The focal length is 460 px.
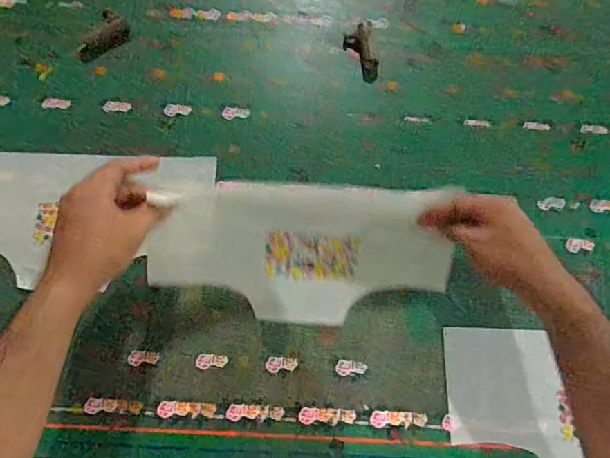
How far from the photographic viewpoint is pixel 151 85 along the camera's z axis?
0.60m

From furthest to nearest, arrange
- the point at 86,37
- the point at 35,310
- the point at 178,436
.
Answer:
1. the point at 86,37
2. the point at 178,436
3. the point at 35,310

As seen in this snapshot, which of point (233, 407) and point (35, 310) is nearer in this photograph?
point (35, 310)

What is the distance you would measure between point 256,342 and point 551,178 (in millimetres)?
414

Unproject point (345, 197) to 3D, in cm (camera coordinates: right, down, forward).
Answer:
(4.6, -3.6, 52.7)

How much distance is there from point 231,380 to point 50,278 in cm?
21.3

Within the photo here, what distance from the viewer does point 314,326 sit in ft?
1.68

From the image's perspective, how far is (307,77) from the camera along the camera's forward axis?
616 mm

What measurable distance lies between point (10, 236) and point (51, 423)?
229 millimetres

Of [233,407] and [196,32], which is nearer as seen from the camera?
[233,407]

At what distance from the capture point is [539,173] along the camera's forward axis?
585 millimetres

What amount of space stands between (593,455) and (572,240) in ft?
0.93

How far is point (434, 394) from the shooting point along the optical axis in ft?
1.63

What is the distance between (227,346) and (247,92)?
1.057ft

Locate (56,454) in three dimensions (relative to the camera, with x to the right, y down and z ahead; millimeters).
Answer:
(-251, 227, 468)

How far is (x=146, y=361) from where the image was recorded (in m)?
0.50

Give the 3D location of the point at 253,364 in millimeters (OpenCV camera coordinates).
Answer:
(-56, 146, 501)

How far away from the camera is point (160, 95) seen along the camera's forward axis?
597 mm

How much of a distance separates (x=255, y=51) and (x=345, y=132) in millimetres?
165

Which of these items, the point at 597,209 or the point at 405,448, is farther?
the point at 597,209

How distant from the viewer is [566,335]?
0.39 metres

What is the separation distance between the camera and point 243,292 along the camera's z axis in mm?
516

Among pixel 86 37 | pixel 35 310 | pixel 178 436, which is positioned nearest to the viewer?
pixel 35 310
